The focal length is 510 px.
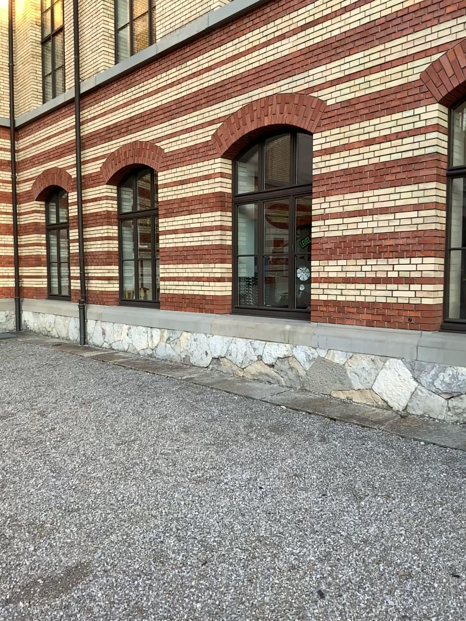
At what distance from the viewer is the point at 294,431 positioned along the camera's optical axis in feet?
16.2

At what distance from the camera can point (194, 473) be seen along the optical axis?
398 cm

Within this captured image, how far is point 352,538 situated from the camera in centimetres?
300

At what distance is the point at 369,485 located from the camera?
3734 mm

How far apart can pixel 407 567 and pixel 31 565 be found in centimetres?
200

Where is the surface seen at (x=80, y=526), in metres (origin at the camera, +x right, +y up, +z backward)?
(-0.93, -1.37, -3.16)

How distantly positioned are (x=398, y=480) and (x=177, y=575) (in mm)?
1909

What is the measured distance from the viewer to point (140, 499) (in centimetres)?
353

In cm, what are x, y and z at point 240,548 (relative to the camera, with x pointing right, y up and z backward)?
(5, -138, -291)

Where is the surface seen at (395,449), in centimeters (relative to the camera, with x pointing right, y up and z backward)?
(142, -126, -447)

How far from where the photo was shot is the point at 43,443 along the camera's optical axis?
451 cm

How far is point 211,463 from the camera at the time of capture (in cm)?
417

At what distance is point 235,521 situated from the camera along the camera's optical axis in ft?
10.5

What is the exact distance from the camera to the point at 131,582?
2604mm
